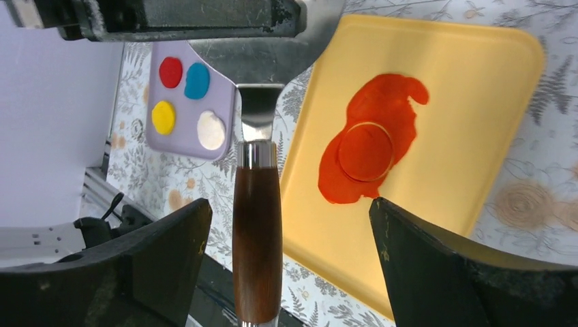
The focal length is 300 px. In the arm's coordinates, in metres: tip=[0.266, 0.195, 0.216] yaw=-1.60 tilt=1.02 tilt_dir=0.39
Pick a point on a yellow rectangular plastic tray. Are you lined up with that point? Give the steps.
Yellow rectangular plastic tray: pixel (476, 64)
Where the gripper would land if lowered straight down: (290, 203)
Offset right in the image ≈ 0.078 m
Offset up in the image ≈ 0.117 m
Image right, in the arm's axes = (cos(yaw), sin(yaw)) = (cos(-1.60), sin(-1.60)) = (-0.029, -1.000)
Image up, in the arm's axes = (-sin(yaw), cos(yaw)) = (1.000, -0.029)
Move = offset right × image right + offset up × image up = 0.078 × (-0.029, -1.000) + 0.117 × (1.000, -0.029) = (0.115, -0.081) m
New position = tip + move = (0.266, 0.195) + (0.115, -0.081) = (0.381, 0.114) m
Distance to move = √(0.115² + (-0.081)²) = 0.141 m
Lined up (within 0.02 m)? 0.141 ≥ 0.02, so no
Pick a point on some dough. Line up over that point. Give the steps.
Dough: pixel (209, 125)
Where the gripper would land if lowered straight down: (290, 203)
Offset right in the image ≈ -0.289 m
Offset up in the image ≈ 0.092 m
Image right, in the arm's axes = (cos(yaw), sin(yaw)) = (cos(-1.60), sin(-1.60)) = (-0.029, -1.000)
Image up, in the arm's axes = (-sin(yaw), cos(yaw)) = (1.000, -0.029)
Move = offset right × image right + offset up × image up = -0.289 × (-0.029, -1.000) + 0.092 × (1.000, -0.029) = (0.100, 0.286) m
New position = tip + move = (0.266, 0.195) + (0.100, 0.286) = (0.366, 0.481) m
Distance to move = √(0.100² + 0.286²) = 0.303 m
Lined up before the move (within 0.02 m)? 0.303 ≥ 0.02, so no
